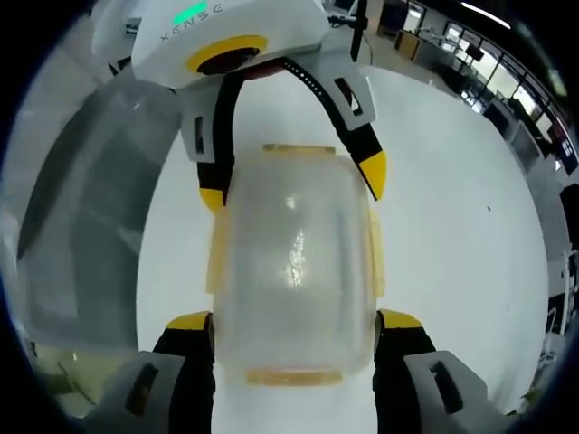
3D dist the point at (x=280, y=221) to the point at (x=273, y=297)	0.064 m
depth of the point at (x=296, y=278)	0.153 m
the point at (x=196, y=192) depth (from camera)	0.222 m
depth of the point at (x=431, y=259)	0.197 m
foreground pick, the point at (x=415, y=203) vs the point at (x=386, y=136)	the point at (x=415, y=203)
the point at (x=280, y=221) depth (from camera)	0.167 m
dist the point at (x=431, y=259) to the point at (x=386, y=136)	0.207 m
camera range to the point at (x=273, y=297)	0.146 m
